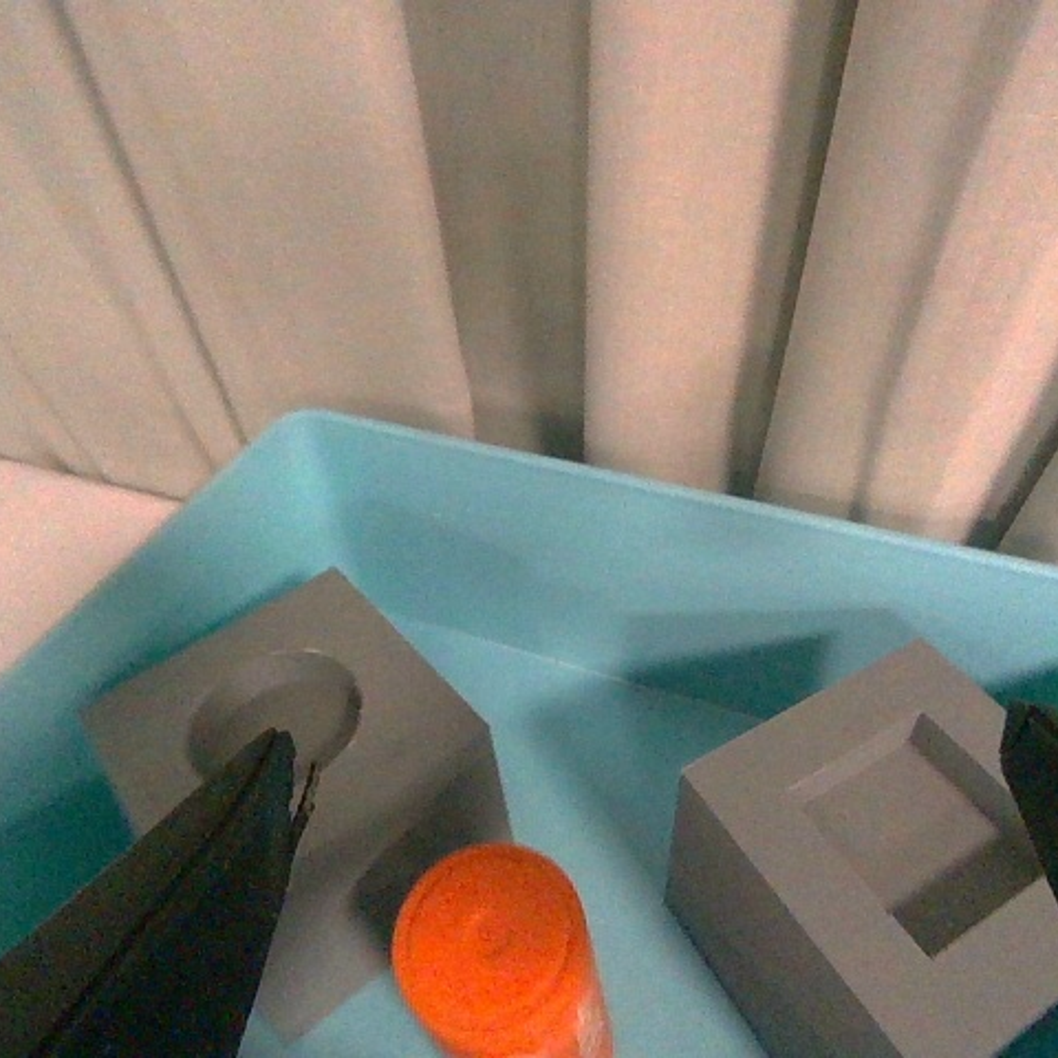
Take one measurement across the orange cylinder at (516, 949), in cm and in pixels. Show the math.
True size ≈ 4.8 cm
Edges: (391, 949), (591, 949)
Apparent size = 591 - 391 = 200 px
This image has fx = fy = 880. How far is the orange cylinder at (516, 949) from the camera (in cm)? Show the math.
Depth = focal length · true size / apparent size = 880 · 4.8 / 200 = 21.1 cm
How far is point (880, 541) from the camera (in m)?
0.278
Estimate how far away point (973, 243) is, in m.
0.221
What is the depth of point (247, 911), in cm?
8.6
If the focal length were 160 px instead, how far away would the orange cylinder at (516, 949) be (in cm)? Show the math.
Depth = focal length · true size / apparent size = 160 · 4.8 / 200 = 3.8 cm
